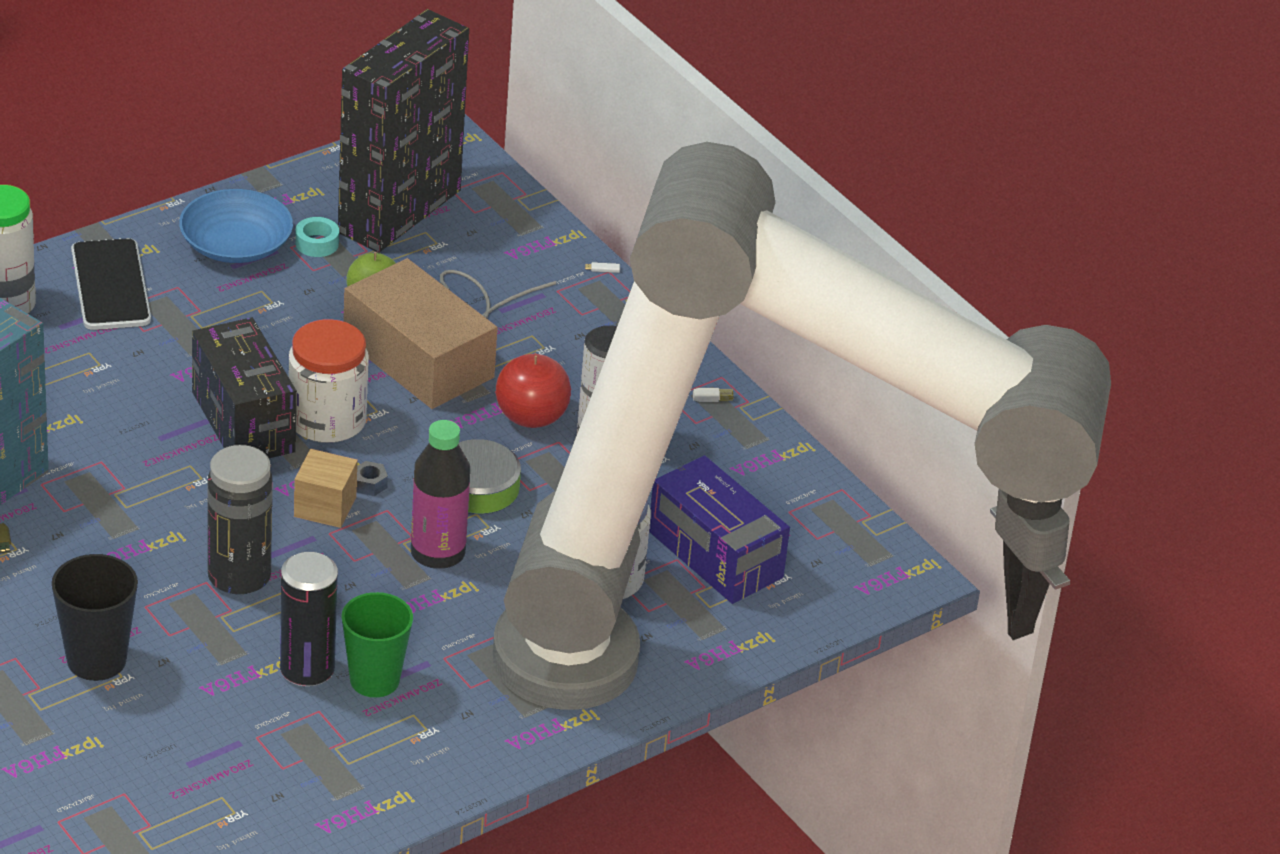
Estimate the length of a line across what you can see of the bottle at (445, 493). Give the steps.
Actual size ~ 5.5 cm
Edges: (413, 492), (468, 495)
Size in pixels = sqrt((468 - 413)**2 + (495 - 492)**2) = 55 px
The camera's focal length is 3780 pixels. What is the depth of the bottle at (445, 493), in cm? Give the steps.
Depth = focal length * actual size / size in pixels = 3780 * 5.5 / 55 = 378.0 cm
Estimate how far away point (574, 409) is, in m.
3.98
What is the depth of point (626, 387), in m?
3.41
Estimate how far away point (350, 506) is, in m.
3.83
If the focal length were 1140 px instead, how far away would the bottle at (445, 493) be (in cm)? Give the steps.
Depth = focal length * actual size / size in pixels = 1140 * 5.5 / 55 = 114.0 cm
